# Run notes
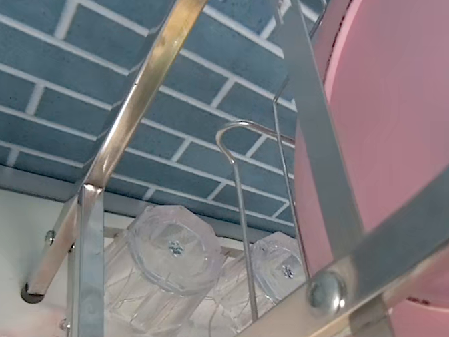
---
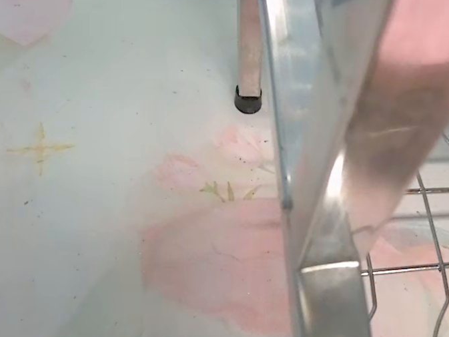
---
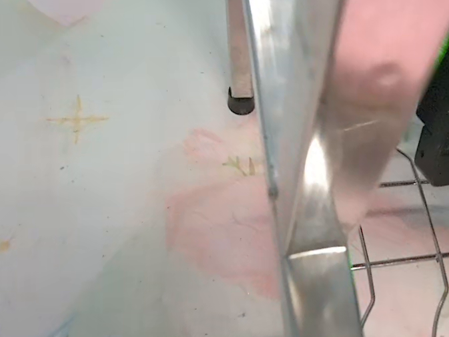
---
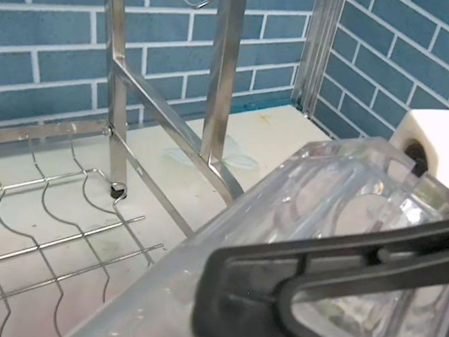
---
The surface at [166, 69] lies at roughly 68.1 centimeters from the camera.
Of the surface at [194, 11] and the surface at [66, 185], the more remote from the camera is the surface at [194, 11].
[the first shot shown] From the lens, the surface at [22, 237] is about 43.3 centimeters away.
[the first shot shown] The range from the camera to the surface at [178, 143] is 48.0 centimeters.
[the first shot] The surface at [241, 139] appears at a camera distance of 48.0 centimeters.
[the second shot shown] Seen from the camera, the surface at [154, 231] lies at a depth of 24.5 centimeters.
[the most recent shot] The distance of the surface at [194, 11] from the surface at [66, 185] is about 27.1 centimeters.
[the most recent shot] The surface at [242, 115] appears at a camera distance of 73.5 centimeters.
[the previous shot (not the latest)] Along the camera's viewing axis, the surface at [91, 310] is 22.9 centimeters out.
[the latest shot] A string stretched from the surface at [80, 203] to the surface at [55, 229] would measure 4.3 centimeters.
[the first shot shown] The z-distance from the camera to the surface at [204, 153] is 49.3 centimeters.
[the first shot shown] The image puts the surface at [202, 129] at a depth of 46.7 centimeters.
